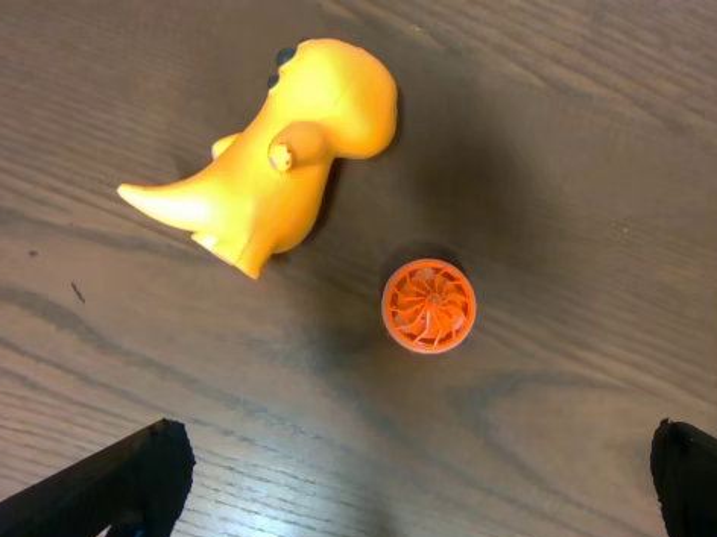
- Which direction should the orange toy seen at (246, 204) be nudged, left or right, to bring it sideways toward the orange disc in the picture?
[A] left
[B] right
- [B]
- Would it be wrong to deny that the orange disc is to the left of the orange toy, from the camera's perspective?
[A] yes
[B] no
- [B]
